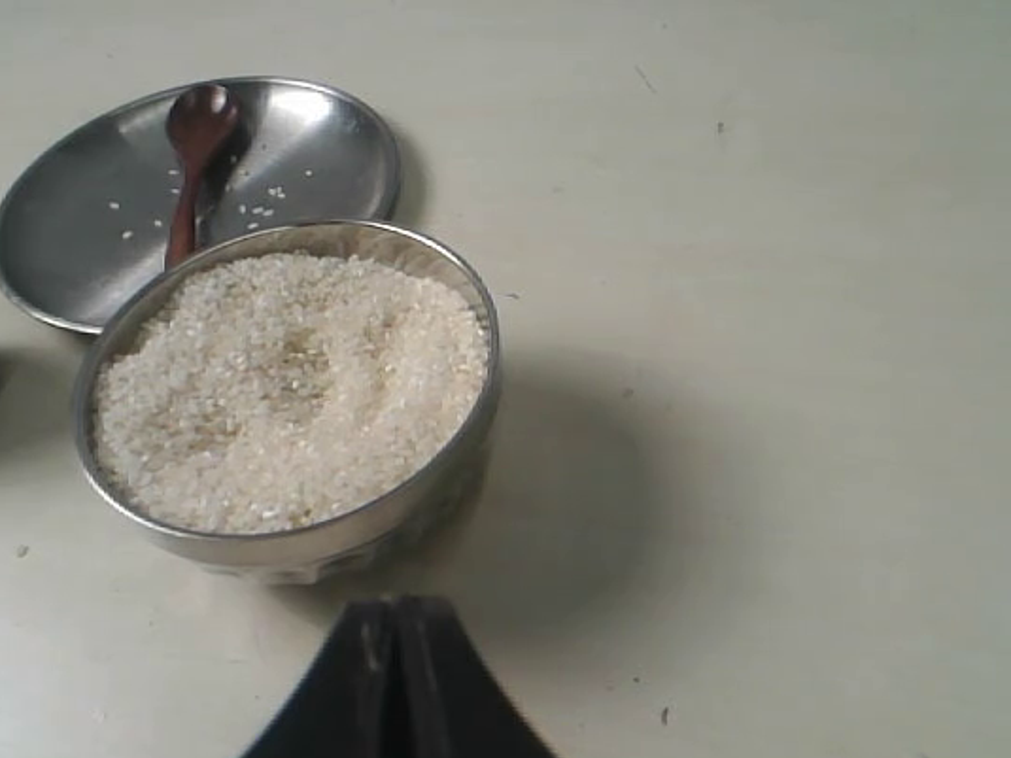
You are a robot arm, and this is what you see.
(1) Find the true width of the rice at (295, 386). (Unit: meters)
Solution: 0.124
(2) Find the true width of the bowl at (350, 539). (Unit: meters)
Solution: 0.132
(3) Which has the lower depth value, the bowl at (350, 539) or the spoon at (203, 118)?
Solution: bowl
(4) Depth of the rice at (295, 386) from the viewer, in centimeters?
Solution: 31.4
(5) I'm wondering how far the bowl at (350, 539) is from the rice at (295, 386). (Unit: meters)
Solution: 0.075
